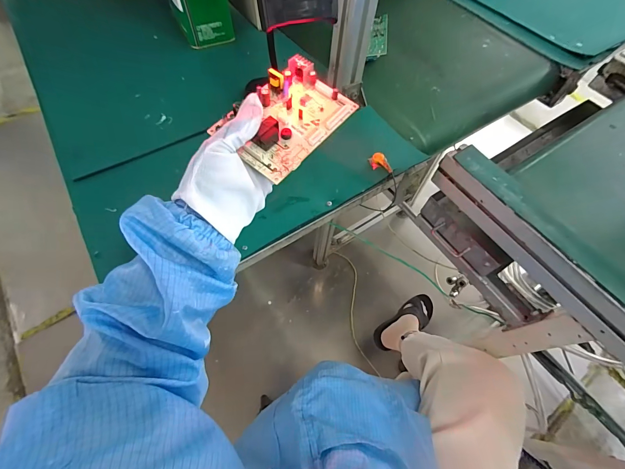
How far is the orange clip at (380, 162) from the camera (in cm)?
43.1
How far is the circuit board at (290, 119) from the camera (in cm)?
32.0
